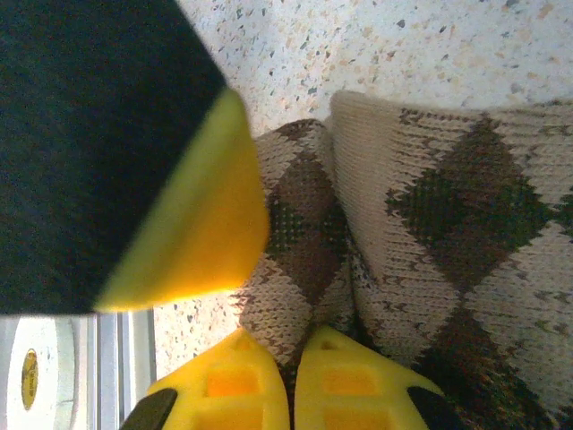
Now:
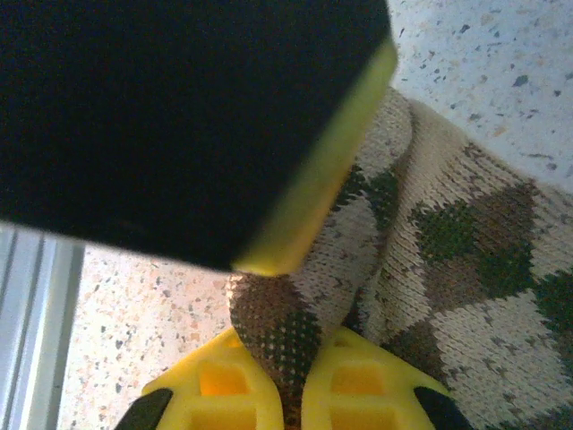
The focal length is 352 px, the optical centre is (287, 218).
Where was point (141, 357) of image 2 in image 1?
[209, 328]
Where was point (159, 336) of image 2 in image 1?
[221, 307]
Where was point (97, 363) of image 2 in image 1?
[176, 337]
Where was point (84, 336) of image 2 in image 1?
[162, 315]
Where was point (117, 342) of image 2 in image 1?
[188, 317]
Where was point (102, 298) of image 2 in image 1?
hidden
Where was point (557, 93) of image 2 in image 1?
out of view
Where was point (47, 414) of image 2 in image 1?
[148, 383]
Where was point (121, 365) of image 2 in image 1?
[194, 336]
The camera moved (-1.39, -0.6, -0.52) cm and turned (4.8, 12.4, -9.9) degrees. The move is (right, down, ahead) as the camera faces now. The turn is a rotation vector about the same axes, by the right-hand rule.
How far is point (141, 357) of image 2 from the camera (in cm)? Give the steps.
In image 1: (209, 328)
Lens distortion: small
With the camera's turn undone = (209, 328) rotated by (-4.8, -12.4, 9.9) degrees = (97, 348)
Shift in x = 97 − 141 = -44 px
Pixels from centre = 97 − 287 = -190 px
Depth = (focal length × move right − pixels from centre × move ahead) / shift = (352 × (-1.39) − (-190) × (-0.52)) / (-44) = (-489.28 − 98.8) / (-44) = -588.08 / (-44) = 13.4 cm
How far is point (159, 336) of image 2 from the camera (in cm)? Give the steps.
In image 1: (221, 307)
Lens distortion: small
With the camera's turn undone = (221, 307) rotated by (-4.8, -12.4, 9.9) degrees = (116, 326)
Shift in x = 116 − 159 = -43 px
Pixels from centre = 116 − 287 = -171 px
Depth = (focal length × move right − pixels from centre × move ahead) / shift = (352 × (-1.39) − (-171) × (-0.52)) / (-43) = (-489.28 − 88.92) / (-43) = -578.2 / (-43) = 13.4 cm
